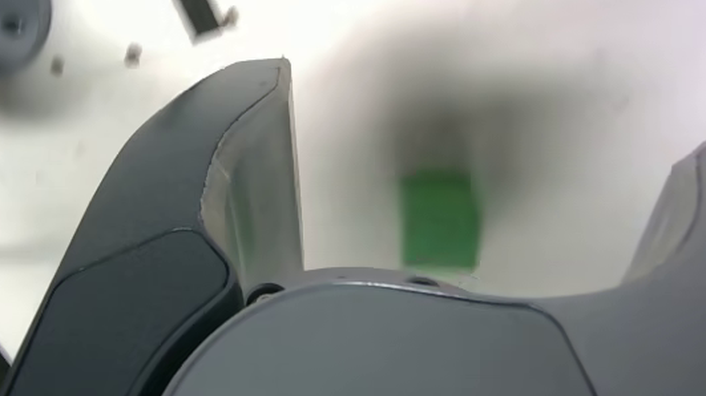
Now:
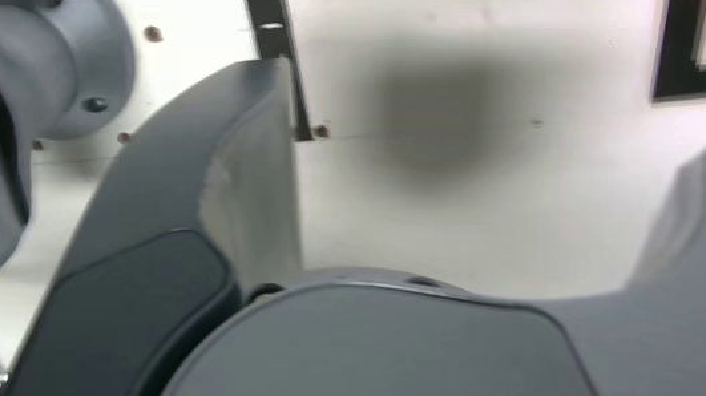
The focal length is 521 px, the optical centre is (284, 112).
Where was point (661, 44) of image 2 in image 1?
out of view
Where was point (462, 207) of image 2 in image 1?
[393, 76]
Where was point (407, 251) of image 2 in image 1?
[353, 140]
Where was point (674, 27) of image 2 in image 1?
out of view
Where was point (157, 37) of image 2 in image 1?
out of view
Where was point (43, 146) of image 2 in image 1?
out of view
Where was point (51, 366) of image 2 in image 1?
on the gripper
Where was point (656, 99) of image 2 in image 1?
out of view
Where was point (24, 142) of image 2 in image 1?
out of view
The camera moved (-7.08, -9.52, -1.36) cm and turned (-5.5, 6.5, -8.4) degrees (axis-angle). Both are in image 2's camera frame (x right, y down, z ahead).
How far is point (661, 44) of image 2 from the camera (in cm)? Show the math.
Match in image 1: out of view, so can't triangulate
Depth by eye ≈ 24.0 cm
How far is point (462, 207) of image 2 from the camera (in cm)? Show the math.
Match in image 1: (393, 76)
Lens distortion: small
Corrected for the turn = (393, 76) rotated by (5.5, -6.5, 8.4) degrees = (341, 38)
Parallax in y = 38 - 207 = -169 px
Pixels from centre = 38 - 112 = -74 px
Depth = (focal length · move down - pixels from centre · move ahead) / parallax = (521 · (-9.52) - (-74) · (-1.36)) / (-169) = (-4959.92 - 100.64) / (-169) = -5060.56 / (-169) = 29.9 cm
